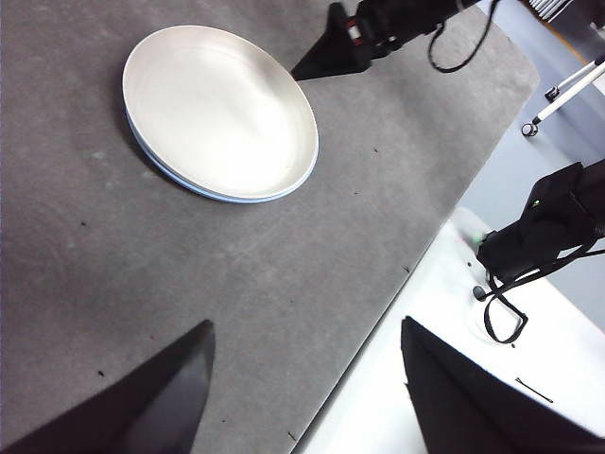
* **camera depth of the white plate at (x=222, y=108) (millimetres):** 466
